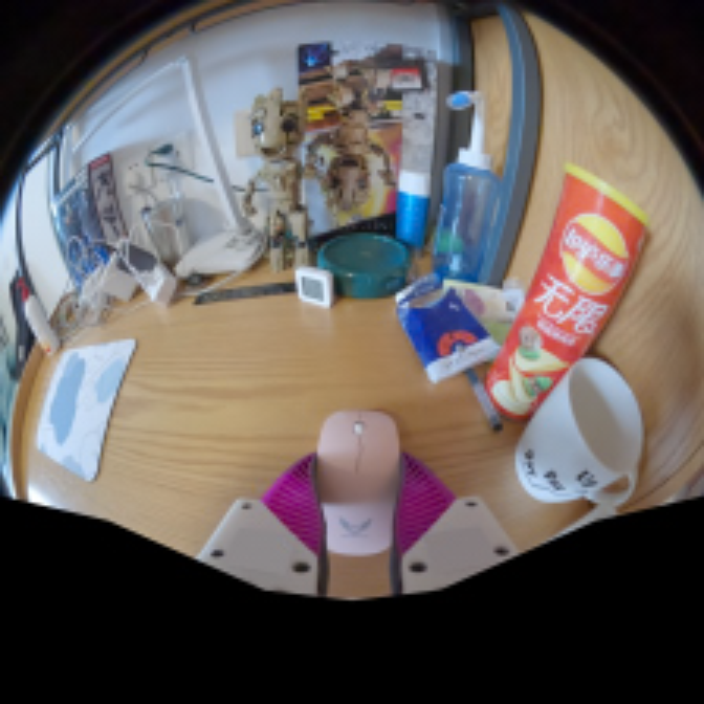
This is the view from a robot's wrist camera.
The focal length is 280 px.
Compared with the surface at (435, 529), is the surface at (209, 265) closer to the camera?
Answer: no
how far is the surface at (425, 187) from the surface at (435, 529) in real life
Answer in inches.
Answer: About 14.6 inches, straight-line.
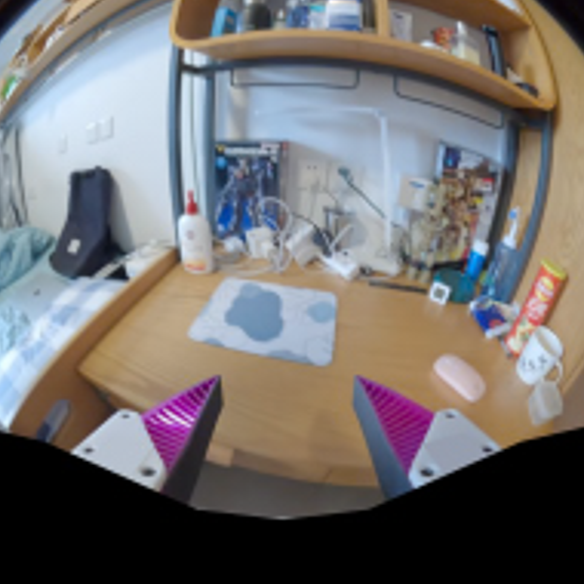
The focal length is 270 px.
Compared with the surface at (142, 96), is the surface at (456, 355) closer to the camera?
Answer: yes
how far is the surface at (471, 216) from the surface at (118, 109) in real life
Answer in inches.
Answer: About 49.4 inches, straight-line.
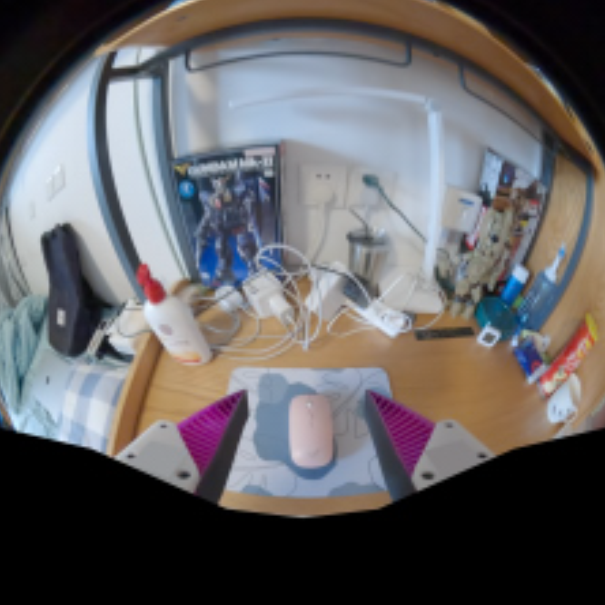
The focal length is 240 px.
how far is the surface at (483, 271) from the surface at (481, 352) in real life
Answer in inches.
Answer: About 6.7 inches, straight-line.
